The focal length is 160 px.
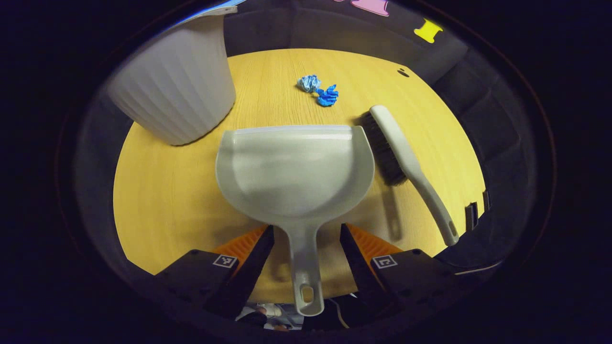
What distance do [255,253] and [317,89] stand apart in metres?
0.29

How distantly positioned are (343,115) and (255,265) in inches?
10.99

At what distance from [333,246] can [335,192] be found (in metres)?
0.08

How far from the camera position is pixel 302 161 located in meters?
0.21

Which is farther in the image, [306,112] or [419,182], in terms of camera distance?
[306,112]

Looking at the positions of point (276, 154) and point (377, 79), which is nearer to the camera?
point (276, 154)

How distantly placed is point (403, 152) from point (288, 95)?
237 millimetres

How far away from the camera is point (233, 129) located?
0.765ft

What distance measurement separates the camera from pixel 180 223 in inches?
6.89

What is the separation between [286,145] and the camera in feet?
0.67

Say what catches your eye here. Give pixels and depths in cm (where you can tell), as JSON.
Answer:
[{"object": "white ribbed garbage bin", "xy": [179, 81]}, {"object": "small broom", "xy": [406, 162], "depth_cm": 16.7}, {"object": "wooden table", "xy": [167, 200]}, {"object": "grey dustpan", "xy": [294, 172], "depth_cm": 20.6}]

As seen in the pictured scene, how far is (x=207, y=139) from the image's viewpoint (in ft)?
0.73

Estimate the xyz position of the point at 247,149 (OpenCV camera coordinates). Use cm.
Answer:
(-8.0, -4.0, 19.7)

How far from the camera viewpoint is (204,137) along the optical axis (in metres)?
0.22

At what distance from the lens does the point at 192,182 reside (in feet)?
0.65

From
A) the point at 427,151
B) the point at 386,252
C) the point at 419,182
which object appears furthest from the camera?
the point at 427,151

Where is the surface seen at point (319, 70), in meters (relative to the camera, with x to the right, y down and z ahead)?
(0.035, -0.299, 0.300)

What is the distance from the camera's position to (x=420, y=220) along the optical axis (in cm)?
19.9
